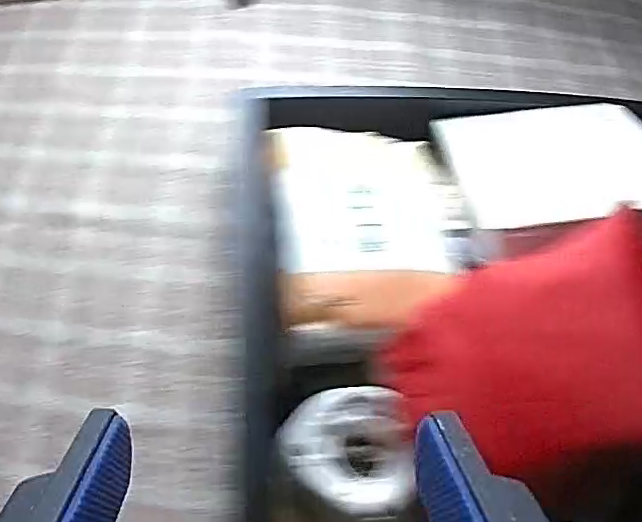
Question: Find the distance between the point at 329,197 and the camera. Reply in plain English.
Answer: Its depth is about 27.7 centimetres.

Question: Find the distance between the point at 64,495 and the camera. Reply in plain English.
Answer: Its depth is about 8.3 centimetres.

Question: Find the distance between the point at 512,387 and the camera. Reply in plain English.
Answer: Its depth is about 19.1 centimetres.

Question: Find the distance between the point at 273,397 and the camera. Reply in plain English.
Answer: Its depth is about 23.7 centimetres.

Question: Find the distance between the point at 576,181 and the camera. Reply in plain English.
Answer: Its depth is about 28.9 centimetres.

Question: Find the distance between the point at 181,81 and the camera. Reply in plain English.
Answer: Its depth is about 38.7 centimetres.

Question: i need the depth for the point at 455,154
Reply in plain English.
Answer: Maybe 31.6 centimetres.

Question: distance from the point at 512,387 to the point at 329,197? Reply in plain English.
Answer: Looks like 12.6 centimetres.

